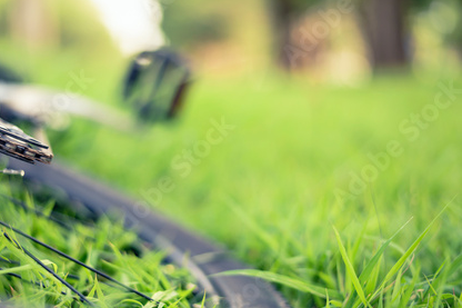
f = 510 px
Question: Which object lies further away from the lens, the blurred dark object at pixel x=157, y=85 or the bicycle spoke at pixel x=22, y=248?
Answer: I think the blurred dark object.

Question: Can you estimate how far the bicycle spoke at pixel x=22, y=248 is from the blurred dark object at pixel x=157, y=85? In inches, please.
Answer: Roughly 13.4 in.

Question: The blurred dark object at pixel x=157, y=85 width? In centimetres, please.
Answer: That'd be about 8.1 cm.

